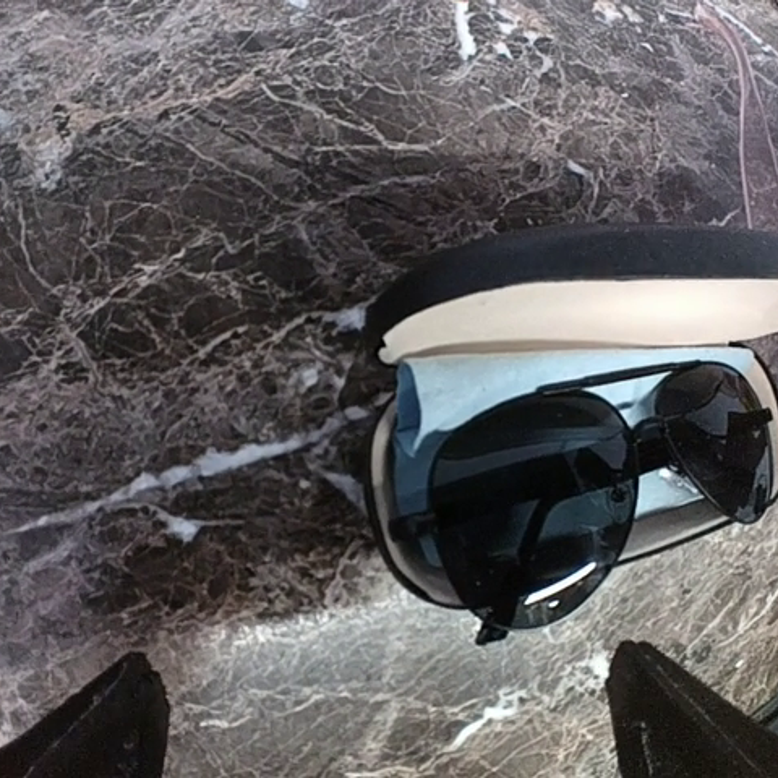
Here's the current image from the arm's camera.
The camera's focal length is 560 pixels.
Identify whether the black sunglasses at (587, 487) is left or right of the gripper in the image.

Right

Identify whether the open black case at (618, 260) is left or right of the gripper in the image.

Right

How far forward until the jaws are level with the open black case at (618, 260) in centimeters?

3.0 cm

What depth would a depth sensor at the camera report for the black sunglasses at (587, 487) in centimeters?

12.7 cm

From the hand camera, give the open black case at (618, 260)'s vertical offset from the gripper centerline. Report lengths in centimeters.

7.1 cm up

